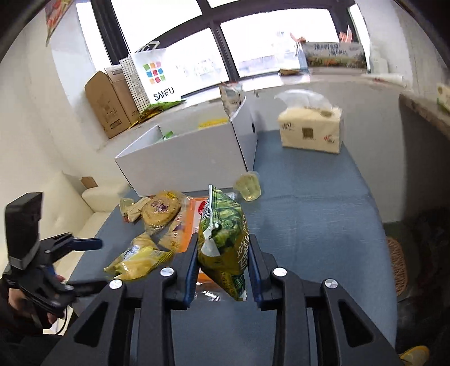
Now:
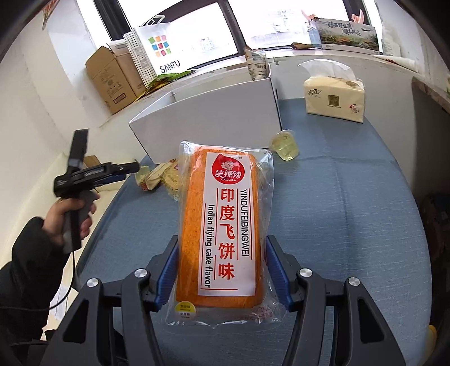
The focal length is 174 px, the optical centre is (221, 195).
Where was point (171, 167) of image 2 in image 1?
[149, 204]
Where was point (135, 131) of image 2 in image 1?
[121, 167]
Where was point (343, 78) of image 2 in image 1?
[319, 108]
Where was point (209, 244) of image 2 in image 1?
hidden
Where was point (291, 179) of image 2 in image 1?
[249, 220]
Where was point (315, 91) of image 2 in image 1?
[289, 125]
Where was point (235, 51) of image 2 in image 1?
[226, 78]
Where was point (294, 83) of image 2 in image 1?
[274, 114]
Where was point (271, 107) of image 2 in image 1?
[235, 149]
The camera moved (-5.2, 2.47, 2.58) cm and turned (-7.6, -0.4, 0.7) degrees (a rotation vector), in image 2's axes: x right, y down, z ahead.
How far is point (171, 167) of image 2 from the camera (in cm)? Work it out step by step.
In image 1: (149, 204)
Lens distortion: too large to triangulate
Estimated depth: about 30.5 cm
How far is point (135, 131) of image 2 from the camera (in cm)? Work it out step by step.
In image 1: (121, 167)
Lens distortion: too large to triangulate
Estimated depth: about 31.4 cm
